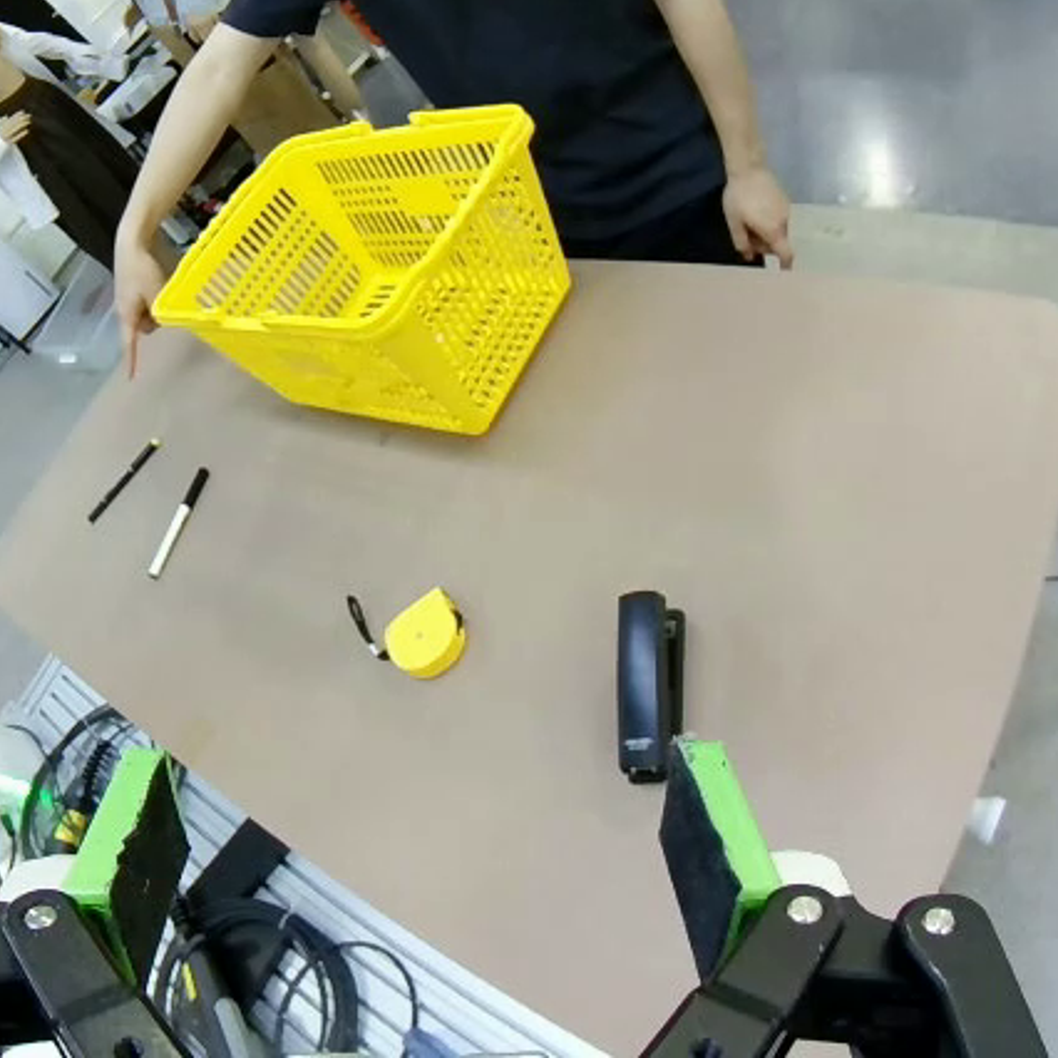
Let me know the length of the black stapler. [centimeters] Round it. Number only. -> 12
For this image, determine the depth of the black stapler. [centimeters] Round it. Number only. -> 53
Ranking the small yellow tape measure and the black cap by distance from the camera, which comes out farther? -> black cap
